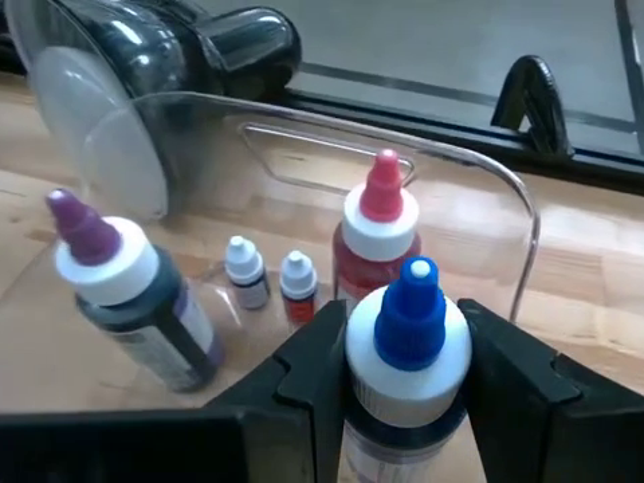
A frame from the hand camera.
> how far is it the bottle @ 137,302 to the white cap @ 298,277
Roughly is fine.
It comes to 8 cm.
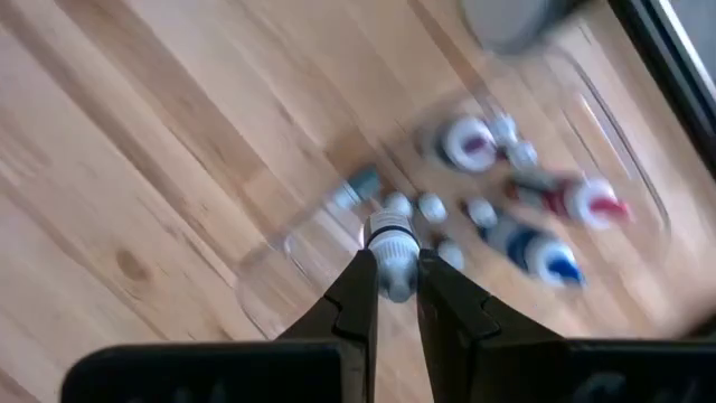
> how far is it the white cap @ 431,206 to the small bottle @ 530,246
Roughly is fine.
It comes to 8 cm.
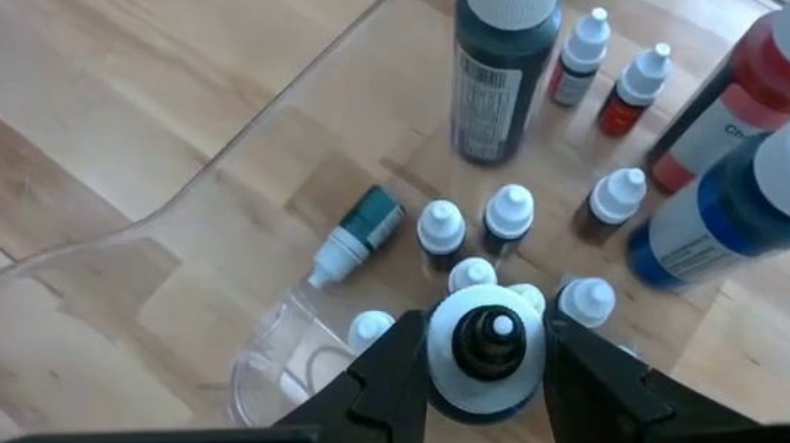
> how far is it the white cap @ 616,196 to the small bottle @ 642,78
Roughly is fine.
It comes to 6 cm.
